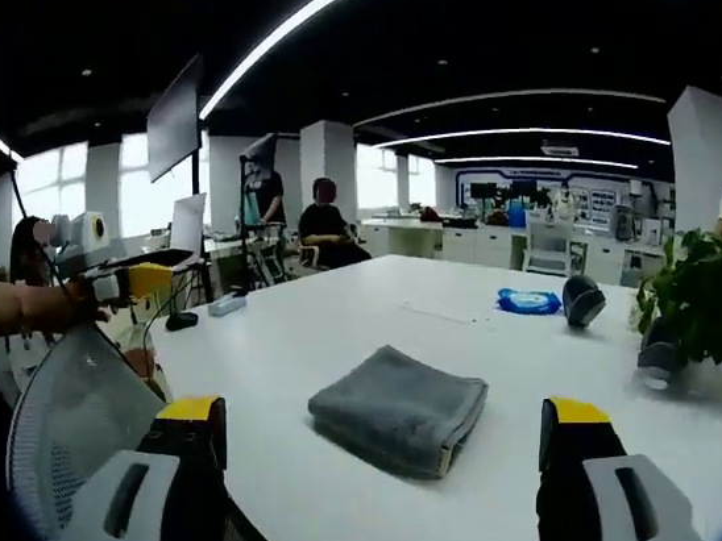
- how about the towel at (399, 408), is it farther than 40 centimetres from the camera
True or false?
- False
- pixel (186, 187) further than 800 centimetres from cam
True or false?
- False
- checking depth order, the blue packet at (527, 302) or pixel (577, 390) nearer the camera?
- Pixel (577, 390)
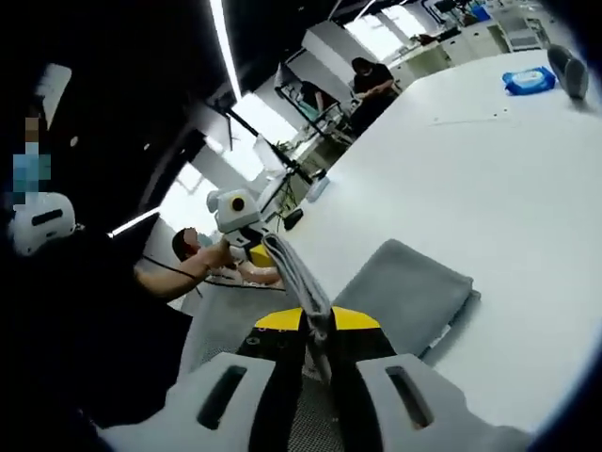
- how about the towel at (407, 296), is it farther than 50 centimetres from the camera
True or false?
- False
- pixel (372, 190) further than 100 centimetres from cam
True or false?
- False
- checking depth order, pixel (405, 253) or pixel (324, 87) nearer the camera?
- Pixel (405, 253)
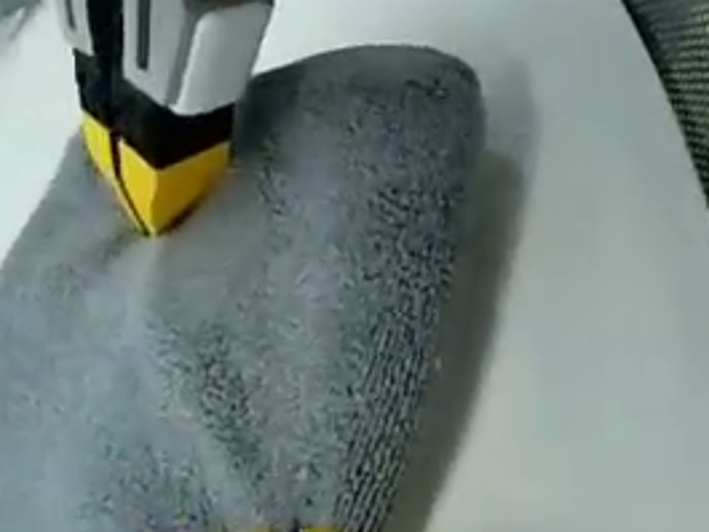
- how about the white table at (600, 351), is it farther than 20 centimetres from the camera
True or false?
- False
- pixel (539, 311) further than 8.9 centimetres from cam
True or false?
- True
- checking depth order, pixel (127, 217) or pixel (218, 426) nearer the camera?
- Pixel (218, 426)
